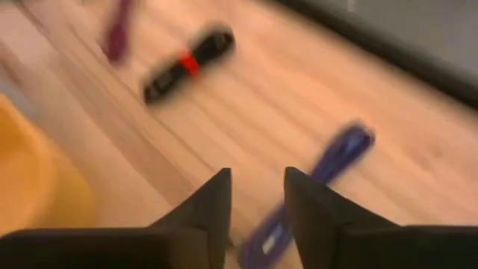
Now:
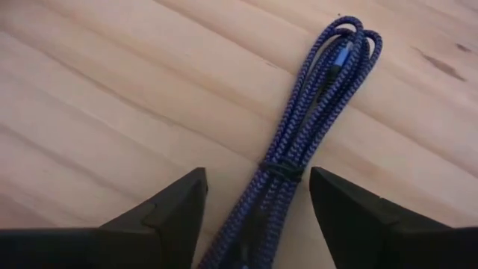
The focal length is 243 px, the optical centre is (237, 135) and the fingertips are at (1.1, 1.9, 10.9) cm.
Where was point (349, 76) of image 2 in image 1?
[352, 153]
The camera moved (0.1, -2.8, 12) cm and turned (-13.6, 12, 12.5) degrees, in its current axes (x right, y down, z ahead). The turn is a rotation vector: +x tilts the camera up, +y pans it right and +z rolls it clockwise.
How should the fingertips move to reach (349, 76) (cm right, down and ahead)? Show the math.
In image 1: (352, 153)
Lens distortion: small
With the camera's turn undone = (352, 153) rotated by (13.6, -12, -12.5) degrees = (291, 77)
Shift in x = 291 - 349 = -58 px
Pixels from centre = 291 - 237 = 54 px
Depth = (focal length · move right - pixels from centre · move ahead) / shift = (243 · 0.1 - 54 · 12) / (-58) = (24.3 - 648) / (-58) = -623.7 / (-58) = 10.8 cm
Right of the camera = (x - centre x) · depth / focal length = (349 - 237) · 10.8 / 243 = 5.0 cm
Down from the camera = (y - centre y) · depth / focal length = (76 - 135) · 10.8 / 243 = -2.6 cm
Offset = (right, down, depth) - fingertips = (5.0, -2.6, 10.8) - (1.1, 1.9, 10.9) = (3.9, -4.5, -0.1) cm
Would closing now pinch that exact spot? no
